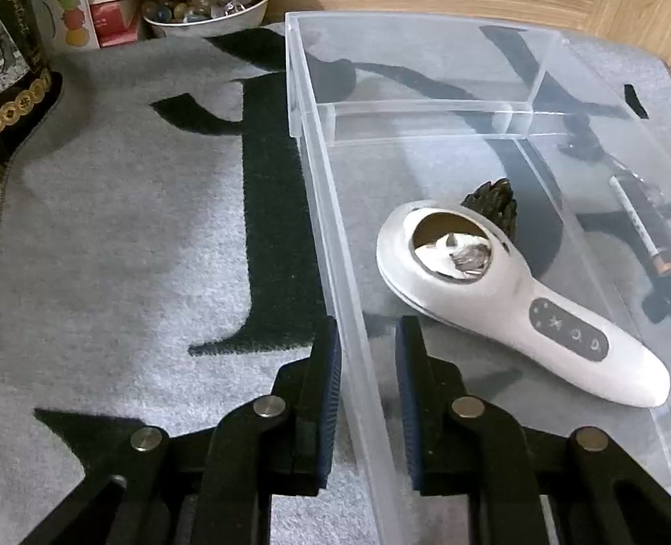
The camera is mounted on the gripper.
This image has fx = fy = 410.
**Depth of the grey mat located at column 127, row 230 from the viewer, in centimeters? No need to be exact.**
18 centimeters

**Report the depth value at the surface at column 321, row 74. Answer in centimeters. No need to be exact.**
19 centimeters

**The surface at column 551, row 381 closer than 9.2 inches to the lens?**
yes

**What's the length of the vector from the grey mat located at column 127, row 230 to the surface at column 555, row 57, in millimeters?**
254 millimeters

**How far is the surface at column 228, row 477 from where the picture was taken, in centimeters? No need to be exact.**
6 centimeters

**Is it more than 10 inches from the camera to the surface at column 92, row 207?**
no

